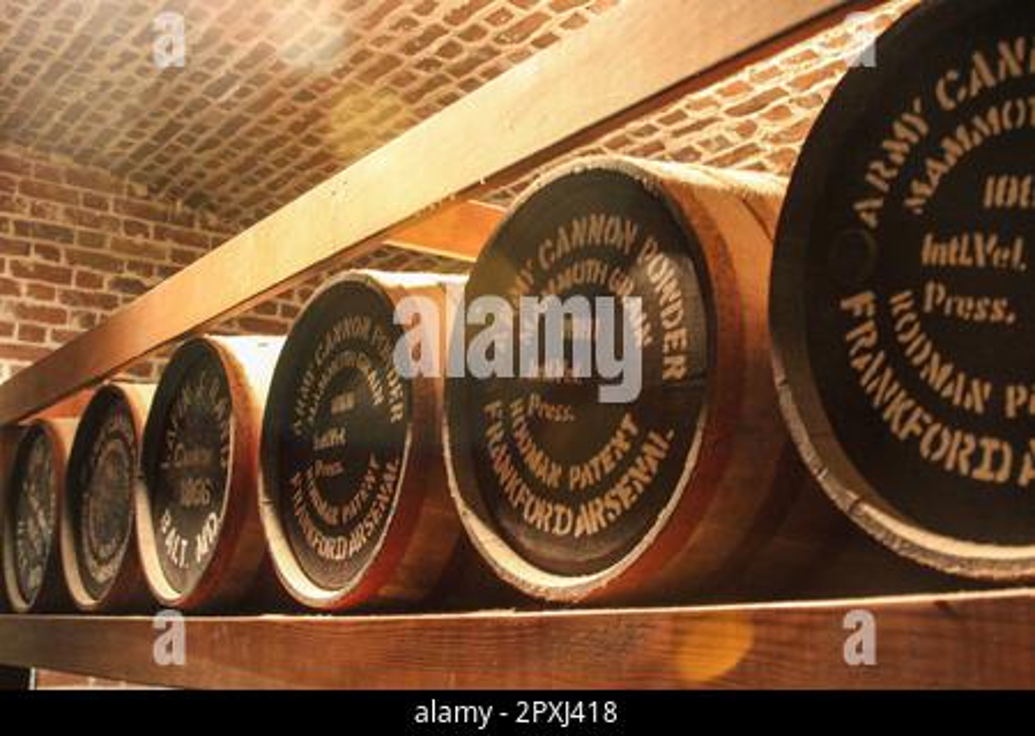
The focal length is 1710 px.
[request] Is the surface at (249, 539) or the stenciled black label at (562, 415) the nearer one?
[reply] The stenciled black label at (562, 415).
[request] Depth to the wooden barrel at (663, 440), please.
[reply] 5.1 ft.
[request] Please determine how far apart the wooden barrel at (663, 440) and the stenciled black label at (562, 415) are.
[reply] 0.5 ft.
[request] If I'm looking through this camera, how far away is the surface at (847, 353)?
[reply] 4.6 ft.
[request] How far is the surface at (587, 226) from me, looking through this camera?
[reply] 5.4 ft.
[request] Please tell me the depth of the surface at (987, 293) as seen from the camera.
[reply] 4.3 ft.
